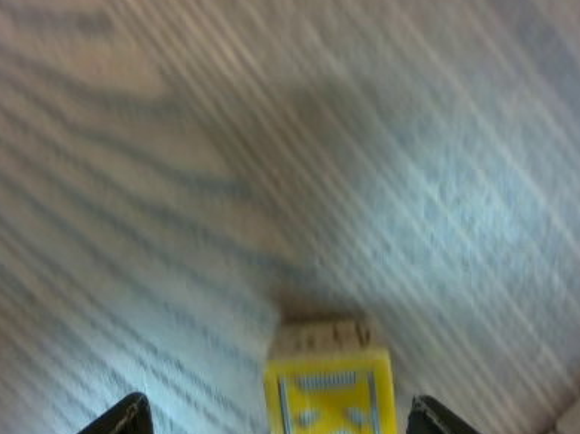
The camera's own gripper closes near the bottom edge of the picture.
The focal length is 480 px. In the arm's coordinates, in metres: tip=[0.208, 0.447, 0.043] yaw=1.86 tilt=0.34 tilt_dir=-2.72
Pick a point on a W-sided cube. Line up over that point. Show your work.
W-sided cube: at (329, 379)
Going straight down, the gripper lands at: (280, 382)
Offset right in the image ≈ 0.011 m
Offset up in the image ≈ 0.001 m
Image right, in the arm's axes = (cos(yaw), sin(yaw)) = (cos(1.86), sin(1.86)) = (-0.285, 0.958)
Image up, in the arm's axes = (-sin(yaw), cos(yaw)) = (-0.958, -0.285)
Move = offset right × image right + offset up × image up = 0.011 × (-0.285, 0.958) + 0.001 × (-0.958, -0.285) = (-0.004, 0.010) m
Target = tip + move = (0.208, 0.447) + (-0.004, 0.010) = (0.204, 0.457) m
Length of the move = √((-0.004)² + 0.010²) = 0.011 m
Lined up already (within 0.02 m)? 0.011 < 0.02, so yes
